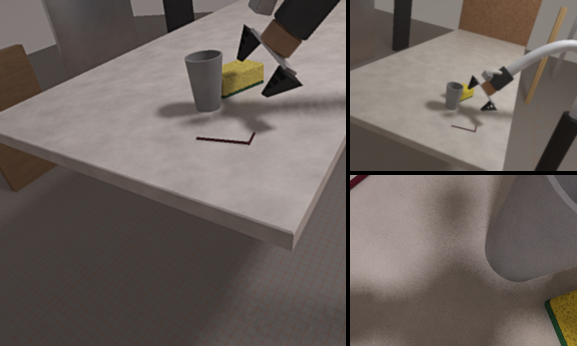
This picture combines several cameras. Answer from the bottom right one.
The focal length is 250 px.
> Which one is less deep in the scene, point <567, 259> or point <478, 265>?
point <567, 259>
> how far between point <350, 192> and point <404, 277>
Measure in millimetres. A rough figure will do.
70
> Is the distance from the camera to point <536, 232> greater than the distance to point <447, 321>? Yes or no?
no
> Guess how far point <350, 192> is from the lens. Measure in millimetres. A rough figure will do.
170
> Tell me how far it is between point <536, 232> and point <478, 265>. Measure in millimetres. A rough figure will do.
72
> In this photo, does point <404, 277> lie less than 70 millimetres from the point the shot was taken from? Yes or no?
no
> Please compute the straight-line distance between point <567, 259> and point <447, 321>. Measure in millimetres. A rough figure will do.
82
